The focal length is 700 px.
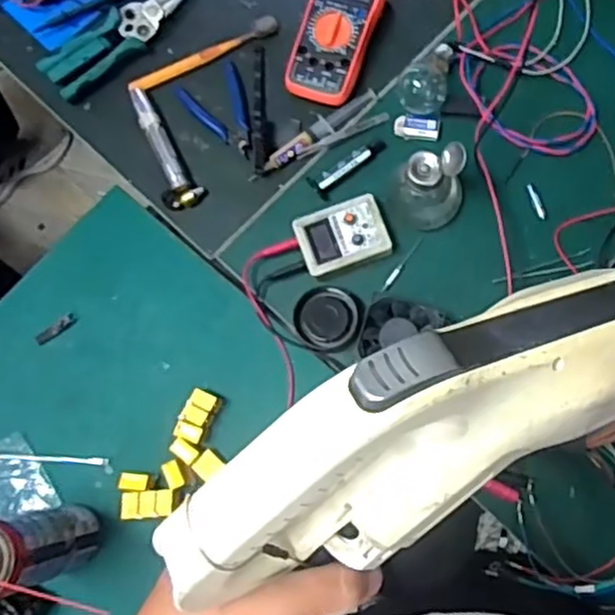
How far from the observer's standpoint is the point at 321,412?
26.5 centimetres

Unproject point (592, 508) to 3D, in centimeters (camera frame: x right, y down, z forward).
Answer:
(29.9, 21.1, 69.5)

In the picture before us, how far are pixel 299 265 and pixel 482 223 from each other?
0.694 feet

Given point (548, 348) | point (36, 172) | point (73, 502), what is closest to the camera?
point (548, 348)

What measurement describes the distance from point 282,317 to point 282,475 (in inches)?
20.15

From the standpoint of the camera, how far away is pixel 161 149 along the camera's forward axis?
0.84 meters

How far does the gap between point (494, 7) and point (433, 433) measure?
2.289 feet

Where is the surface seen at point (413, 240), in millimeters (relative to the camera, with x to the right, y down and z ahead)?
(121, -76, 775)

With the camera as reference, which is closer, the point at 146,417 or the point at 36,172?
the point at 146,417

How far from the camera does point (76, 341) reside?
0.82 meters

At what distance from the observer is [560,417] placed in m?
0.29

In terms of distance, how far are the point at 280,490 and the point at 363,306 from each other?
508 millimetres

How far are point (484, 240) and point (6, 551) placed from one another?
0.53 metres

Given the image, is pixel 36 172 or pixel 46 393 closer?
pixel 46 393

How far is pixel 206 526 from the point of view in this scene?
0.28 metres

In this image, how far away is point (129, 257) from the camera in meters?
0.82

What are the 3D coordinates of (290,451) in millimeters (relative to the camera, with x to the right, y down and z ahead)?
(-5, 54, 269)

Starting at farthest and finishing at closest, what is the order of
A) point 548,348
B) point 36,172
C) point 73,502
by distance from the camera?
point 36,172
point 73,502
point 548,348

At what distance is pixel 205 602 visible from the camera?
0.971 feet

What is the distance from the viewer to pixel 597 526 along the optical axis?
686 millimetres

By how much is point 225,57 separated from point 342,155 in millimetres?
196

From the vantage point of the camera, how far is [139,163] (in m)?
0.85

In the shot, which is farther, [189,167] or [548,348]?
[189,167]
